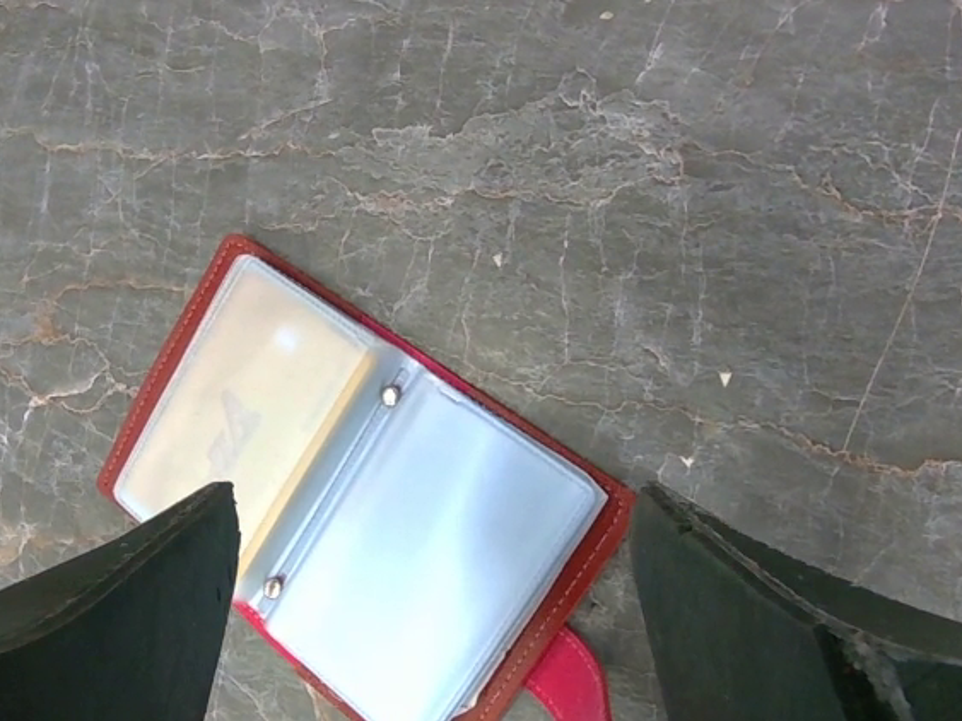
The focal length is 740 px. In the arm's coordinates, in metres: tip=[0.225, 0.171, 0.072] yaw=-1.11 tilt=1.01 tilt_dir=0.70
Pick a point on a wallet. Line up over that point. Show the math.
Wallet: pixel (431, 528)
Where the gripper would land: (510, 489)
Gap right in the picture: about -0.024 m
Gap up in the picture: about -0.012 m
Picture right, in the arm's axes = (cos(yaw), sin(yaw)) = (cos(-1.11), sin(-1.11)) = (0.445, -0.896)
Picture up, in the arm's axes = (-sin(yaw), cos(yaw)) = (0.896, 0.445)
Move = gap right * picture right + gap up * picture up = -0.024 * (0.445, -0.896) + (-0.012) * (0.896, 0.445) = (-0.021, 0.016) m
Target = tip + move = (0.225, 0.171) + (-0.021, 0.016) = (0.204, 0.187) m
Distance to move = sqrt((-0.021)^2 + 0.016^2) = 0.026 m
Lined up already (within 0.02 m)? 0.026 >= 0.02, so no
